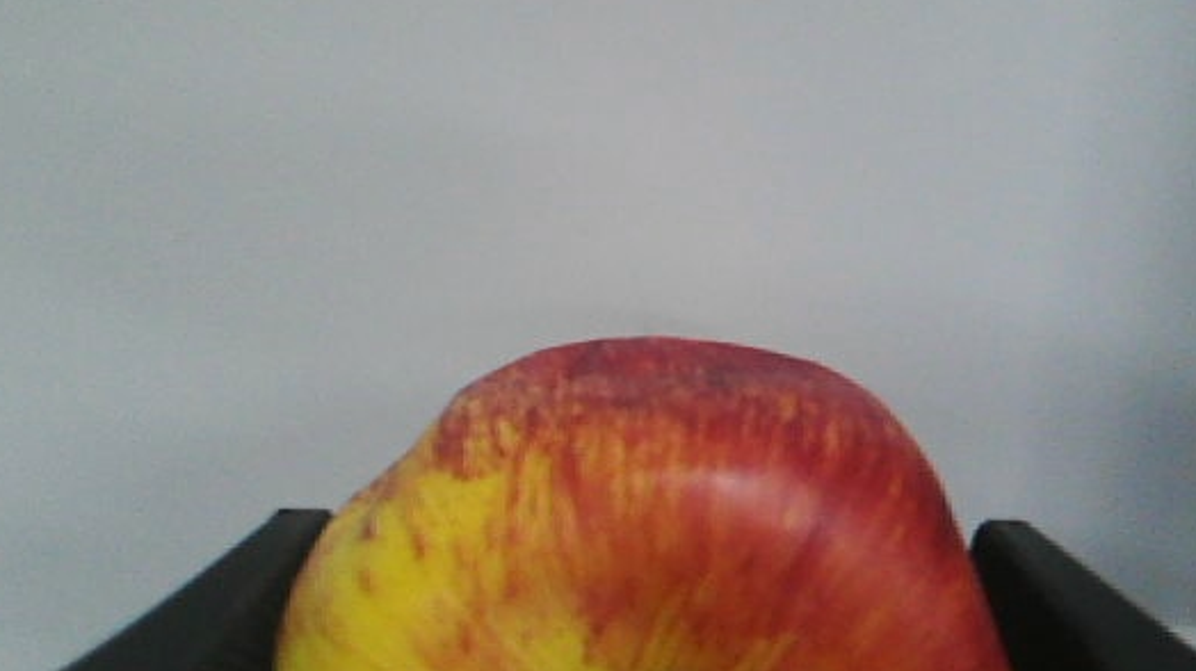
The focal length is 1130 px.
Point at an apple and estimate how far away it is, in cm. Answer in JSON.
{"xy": [649, 635], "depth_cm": 8.9}
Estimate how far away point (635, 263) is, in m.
0.172
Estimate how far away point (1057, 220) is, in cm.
16.7
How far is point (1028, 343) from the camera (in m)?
0.173
